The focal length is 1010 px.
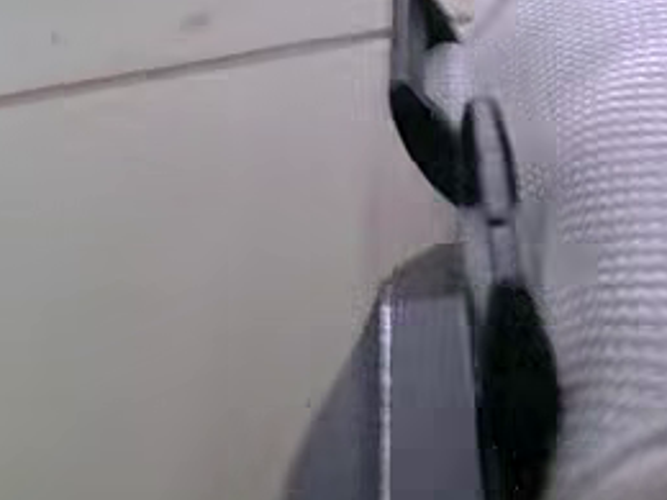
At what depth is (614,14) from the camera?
92 millimetres

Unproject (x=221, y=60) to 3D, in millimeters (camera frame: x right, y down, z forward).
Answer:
(-20, -34, 180)

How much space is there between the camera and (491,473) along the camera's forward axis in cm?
6.5

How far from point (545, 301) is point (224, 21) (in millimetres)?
130

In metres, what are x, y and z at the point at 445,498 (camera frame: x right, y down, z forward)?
(0.007, 0.016, 0.064)

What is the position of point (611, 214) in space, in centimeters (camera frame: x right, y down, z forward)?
(2.0, -0.3, 7.1)

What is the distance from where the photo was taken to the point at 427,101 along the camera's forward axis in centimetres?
10.3

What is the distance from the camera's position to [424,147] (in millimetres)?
104

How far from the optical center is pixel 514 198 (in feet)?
0.270

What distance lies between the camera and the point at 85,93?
7.15 inches

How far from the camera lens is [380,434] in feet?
0.226

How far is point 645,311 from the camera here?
64mm

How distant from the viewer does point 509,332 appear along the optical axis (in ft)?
0.224
